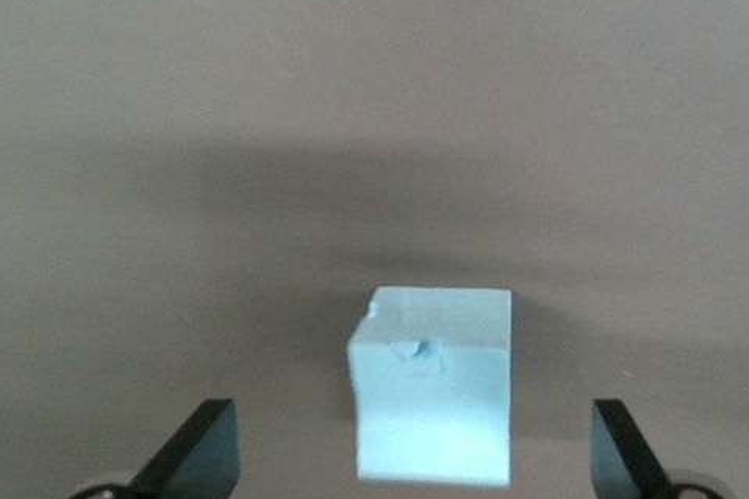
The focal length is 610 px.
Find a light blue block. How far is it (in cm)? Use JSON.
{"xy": [429, 349], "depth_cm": 22.3}
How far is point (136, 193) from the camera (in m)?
0.28
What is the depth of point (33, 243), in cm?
29.6
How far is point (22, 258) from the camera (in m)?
0.30
